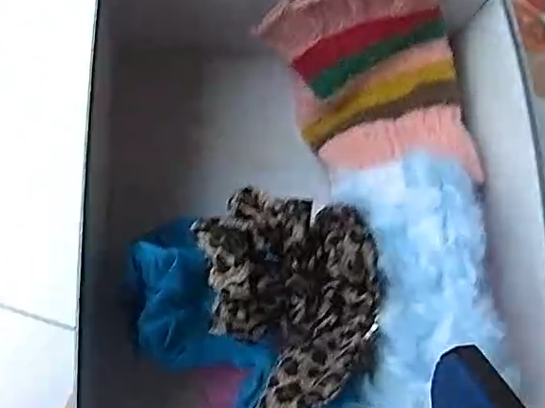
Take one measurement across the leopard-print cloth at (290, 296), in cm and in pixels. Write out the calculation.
Real span ≈ 7.4 cm
Edge pixels: (210, 328), (377, 262)
Span in the image = √((377 − 210)² + (328 − 262)²) = 180 px
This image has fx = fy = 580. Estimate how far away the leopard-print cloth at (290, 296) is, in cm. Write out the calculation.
Depth = focal length × real span ÷ span in the image = 580 × 7.4 ÷ 180 = 23.8 cm
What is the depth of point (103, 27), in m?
0.24
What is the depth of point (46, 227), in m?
0.85
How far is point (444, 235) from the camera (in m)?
0.23
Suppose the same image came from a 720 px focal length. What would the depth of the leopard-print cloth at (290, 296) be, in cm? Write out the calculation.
Depth = focal length × real span ÷ span in the image = 720 × 7.4 ÷ 180 = 29.6 cm
